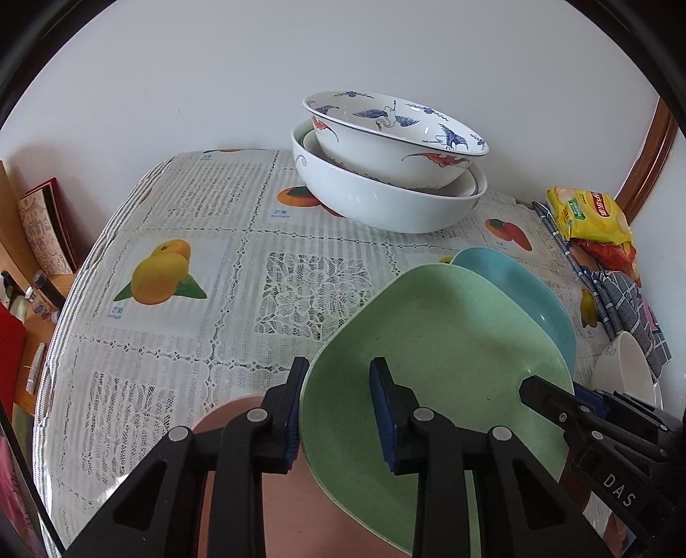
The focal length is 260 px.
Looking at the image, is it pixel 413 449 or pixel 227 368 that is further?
pixel 227 368

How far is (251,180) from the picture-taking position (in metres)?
0.263

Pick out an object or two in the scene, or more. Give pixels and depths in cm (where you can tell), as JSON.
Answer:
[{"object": "green square plate", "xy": [433, 356], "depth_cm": 14.1}, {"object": "blue square plate", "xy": [527, 292], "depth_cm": 19.7}, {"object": "plain white bowl", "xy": [626, 368]}, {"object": "large white bowl", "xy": [386, 193], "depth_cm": 16.9}, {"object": "crane-patterned bowl", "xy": [395, 137], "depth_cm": 14.9}, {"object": "brown plate", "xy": [293, 508], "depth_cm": 10.4}]

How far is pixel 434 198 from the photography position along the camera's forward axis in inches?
6.57

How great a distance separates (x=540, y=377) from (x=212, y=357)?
0.664ft

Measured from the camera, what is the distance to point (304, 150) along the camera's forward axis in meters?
0.180

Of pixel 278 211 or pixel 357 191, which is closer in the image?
pixel 357 191

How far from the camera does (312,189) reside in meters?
0.207

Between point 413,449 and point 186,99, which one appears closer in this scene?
point 413,449

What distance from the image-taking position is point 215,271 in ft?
0.616

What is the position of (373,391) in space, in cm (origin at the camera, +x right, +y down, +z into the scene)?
(1.4, 3.8, 10.2)

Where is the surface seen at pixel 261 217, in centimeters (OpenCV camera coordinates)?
(-7.1, -7.5, 22.8)

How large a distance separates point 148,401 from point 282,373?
0.303ft

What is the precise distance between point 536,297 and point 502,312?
94mm

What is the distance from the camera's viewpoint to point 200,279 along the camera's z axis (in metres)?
0.182

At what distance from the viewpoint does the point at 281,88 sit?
25.2 centimetres

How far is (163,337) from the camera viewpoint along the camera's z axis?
151 mm

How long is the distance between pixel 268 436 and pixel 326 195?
0.178m
